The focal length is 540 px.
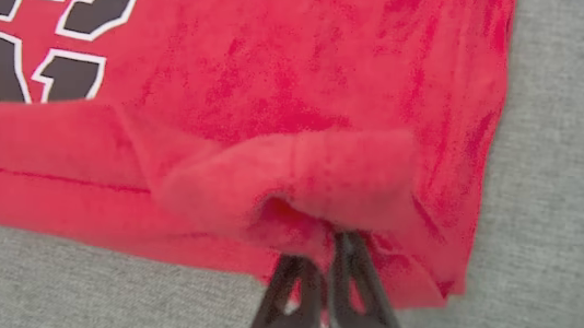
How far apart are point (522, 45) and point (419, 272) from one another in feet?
0.27

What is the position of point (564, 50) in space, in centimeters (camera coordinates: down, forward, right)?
(-3.5, 16.5, 8.4)

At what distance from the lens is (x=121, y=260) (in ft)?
0.59

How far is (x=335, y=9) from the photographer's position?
0.619 ft

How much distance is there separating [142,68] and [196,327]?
3.78 inches

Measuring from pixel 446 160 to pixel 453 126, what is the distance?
1.1 cm

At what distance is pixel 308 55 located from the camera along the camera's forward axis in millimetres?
185

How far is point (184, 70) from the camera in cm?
19.7

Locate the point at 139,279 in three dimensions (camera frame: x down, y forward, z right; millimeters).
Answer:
(38, 175, -50)

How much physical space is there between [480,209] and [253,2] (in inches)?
4.28

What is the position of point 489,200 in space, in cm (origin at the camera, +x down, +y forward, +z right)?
(1.1, 15.4, 5.8)

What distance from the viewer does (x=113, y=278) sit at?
7.00 inches

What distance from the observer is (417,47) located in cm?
17.4

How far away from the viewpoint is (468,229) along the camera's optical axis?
0.15 metres

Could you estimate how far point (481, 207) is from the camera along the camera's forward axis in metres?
0.15

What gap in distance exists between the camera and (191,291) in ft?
0.55
